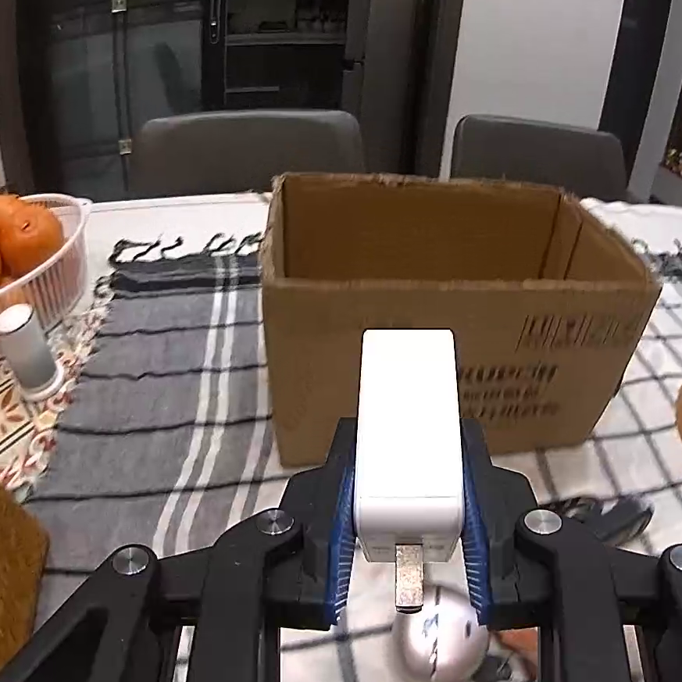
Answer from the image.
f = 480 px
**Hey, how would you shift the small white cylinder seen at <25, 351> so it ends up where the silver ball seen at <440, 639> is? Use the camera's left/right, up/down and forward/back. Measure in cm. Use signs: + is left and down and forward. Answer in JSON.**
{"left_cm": -32.0, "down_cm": 13.1, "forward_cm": -9.5}

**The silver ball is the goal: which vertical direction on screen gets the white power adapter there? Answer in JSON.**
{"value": "down"}

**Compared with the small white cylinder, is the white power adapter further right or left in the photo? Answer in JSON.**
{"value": "right"}

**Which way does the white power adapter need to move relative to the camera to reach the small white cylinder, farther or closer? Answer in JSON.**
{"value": "farther"}

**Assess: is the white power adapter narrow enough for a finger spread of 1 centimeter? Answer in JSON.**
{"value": false}

